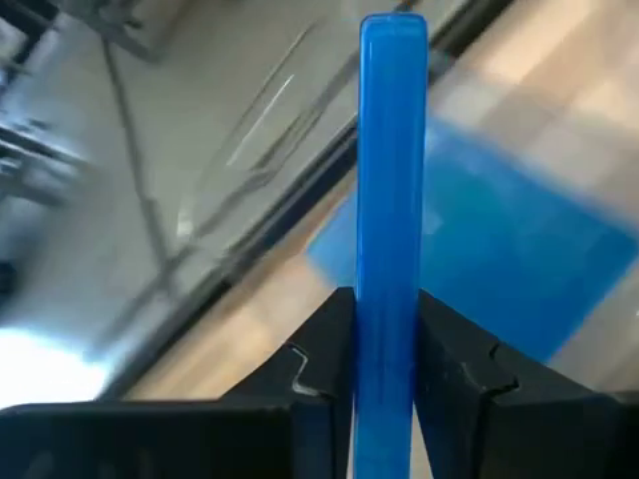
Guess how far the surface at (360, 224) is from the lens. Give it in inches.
Roughly 3.4 inches from the viewpoint.
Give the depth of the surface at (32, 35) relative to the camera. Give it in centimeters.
Estimated at 321.1 centimeters.
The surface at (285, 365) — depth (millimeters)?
Its depth is about 67 millimeters.
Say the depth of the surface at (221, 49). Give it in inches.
Maybe 89.5 inches.
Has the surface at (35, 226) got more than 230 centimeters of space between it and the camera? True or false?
True.
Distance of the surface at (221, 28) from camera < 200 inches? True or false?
True.
